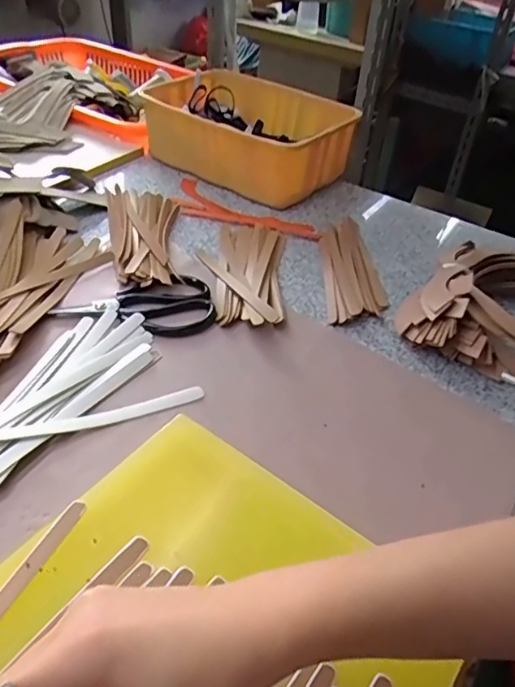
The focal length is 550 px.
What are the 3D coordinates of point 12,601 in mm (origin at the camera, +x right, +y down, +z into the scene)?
(-154, 162, 344)

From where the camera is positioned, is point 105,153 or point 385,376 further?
point 105,153

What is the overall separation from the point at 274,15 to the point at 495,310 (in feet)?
5.064

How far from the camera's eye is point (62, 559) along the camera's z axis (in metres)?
0.364

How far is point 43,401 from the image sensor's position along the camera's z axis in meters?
0.476

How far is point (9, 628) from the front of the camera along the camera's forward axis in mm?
333

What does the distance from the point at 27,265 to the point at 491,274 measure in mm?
543

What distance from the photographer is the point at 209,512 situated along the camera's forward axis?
397mm

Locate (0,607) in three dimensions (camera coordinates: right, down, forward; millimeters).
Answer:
(-160, 164, 339)

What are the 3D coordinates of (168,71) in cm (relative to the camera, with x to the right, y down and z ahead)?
(-18.6, -57.1, 114.4)

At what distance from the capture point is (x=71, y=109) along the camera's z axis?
931 mm

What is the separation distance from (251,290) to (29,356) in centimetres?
24.5

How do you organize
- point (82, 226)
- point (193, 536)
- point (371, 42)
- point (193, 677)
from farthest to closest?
point (371, 42) > point (82, 226) > point (193, 536) > point (193, 677)

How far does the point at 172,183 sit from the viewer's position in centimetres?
84.7

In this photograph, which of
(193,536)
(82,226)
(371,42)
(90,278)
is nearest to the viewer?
(193,536)

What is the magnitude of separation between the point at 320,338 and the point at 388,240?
24.2cm

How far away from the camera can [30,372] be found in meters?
0.510

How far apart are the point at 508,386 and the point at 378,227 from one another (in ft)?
1.034

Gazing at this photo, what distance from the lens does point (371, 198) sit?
0.856m

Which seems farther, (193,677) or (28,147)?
(28,147)

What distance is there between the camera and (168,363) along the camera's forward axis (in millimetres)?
540

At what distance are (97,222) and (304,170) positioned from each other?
0.982 feet

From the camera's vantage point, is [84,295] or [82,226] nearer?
[84,295]
